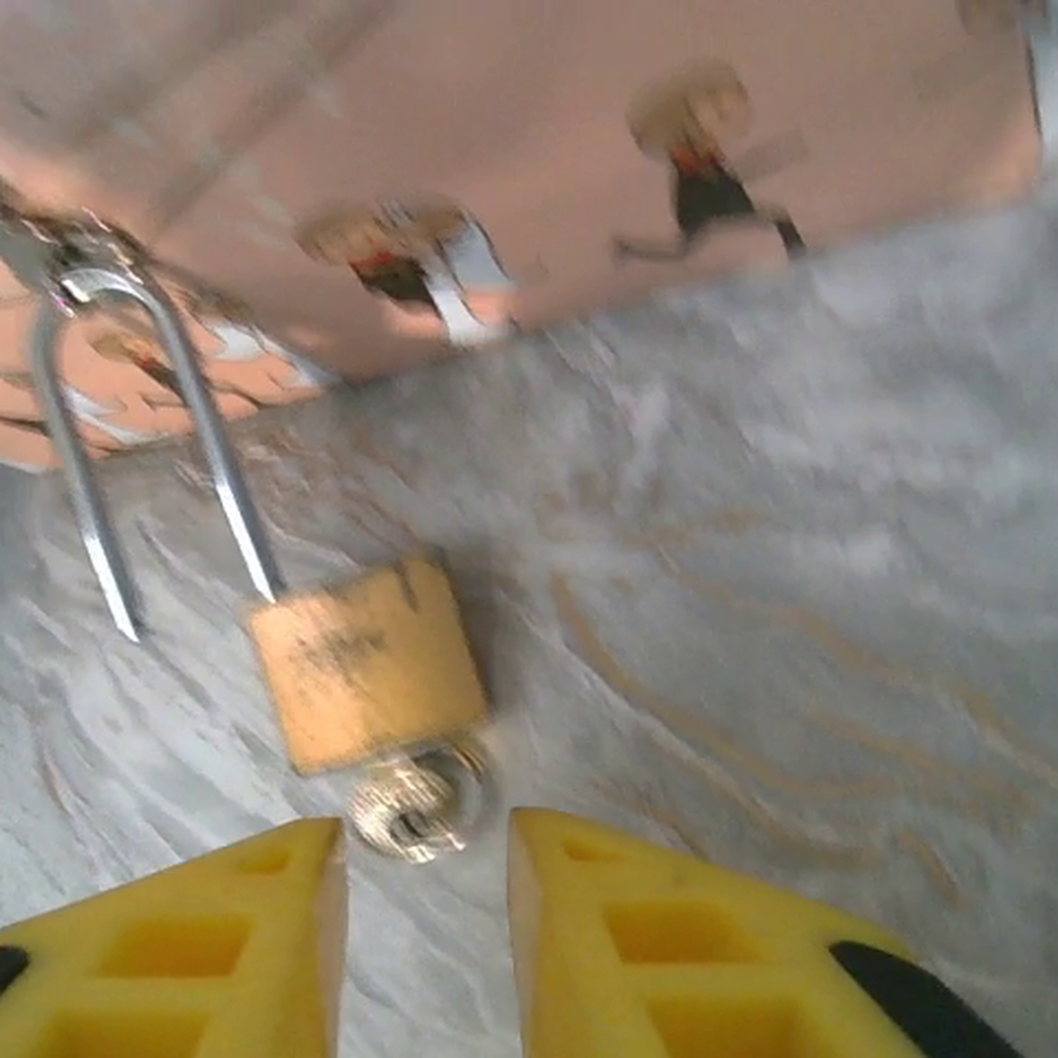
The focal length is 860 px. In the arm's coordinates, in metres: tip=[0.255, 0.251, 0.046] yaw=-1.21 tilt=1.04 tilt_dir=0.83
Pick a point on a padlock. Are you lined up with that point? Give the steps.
Padlock: at (369, 664)
Spot straight below the gripper: (557, 866)
Error right in the image ≈ -0.016 m
Error up in the image ≈ 0.026 m
Image right, in the arm's axes = (cos(yaw), sin(yaw)) = (cos(-1.21), sin(-1.21)) = (0.353, -0.936)
Image up, in the arm's axes = (-sin(yaw), cos(yaw)) = (0.936, 0.353)
Move = error right × image right + error up × image up = -0.016 × (0.353, -0.936) + 0.026 × (0.936, 0.353) = (0.019, 0.024) m
Goal = tip + move = (0.255, 0.251) + (0.019, 0.024) = (0.274, 0.275) m
Length of the move = √(0.019² + 0.024²) = 0.031 m
Lined up (within 0.02 m)? 0.031 ≥ 0.02, so no
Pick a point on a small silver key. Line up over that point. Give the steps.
Small silver key: at (417, 799)
Spot straight below the gripper: (557, 866)
Error right in the image ≈ -0.022 m
Error up in the image ≈ 0.010 m
Image right, in the arm's axes = (cos(yaw), sin(yaw)) = (cos(-1.21), sin(-1.21)) = (0.353, -0.936)
Image up, in the arm's axes = (-sin(yaw), cos(yaw)) = (0.936, 0.353)
Move = error right × image right + error up × image up = -0.022 × (0.353, -0.936) + 0.010 × (0.936, 0.353) = (0.002, 0.024) m
Goal = tip + move = (0.255, 0.251) + (0.002, 0.024) = (0.257, 0.275) m
Length of the move = √(0.002² + 0.024²) = 0.024 m
Already lined up (within 0.02 m)? 0.024 ≥ 0.02, so no
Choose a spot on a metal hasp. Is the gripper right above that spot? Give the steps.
Metal hasp: at (42, 234)
Spot straight below the gripper: (557, 866)
Error right in the image ≈ -0.035 m
Error up in the image ≈ 0.080 m
Image right, in the arm's axes = (cos(yaw), sin(yaw)) = (cos(-1.21), sin(-1.21)) = (0.353, -0.936)
Image up, in the arm's axes = (-sin(yaw), cos(yaw)) = (0.936, 0.353)
Move = error right × image right + error up × image up = -0.035 × (0.353, -0.936) + 0.080 × (0.936, 0.353) = (0.063, 0.061) m
Goal = tip + move = (0.255, 0.251) + (0.063, 0.061) = (0.318, 0.312) m
Length of the move = √(0.063² + 0.061²) = 0.088 m
Lined up (within 0.02 m)? 0.088 ≥ 0.02, so no
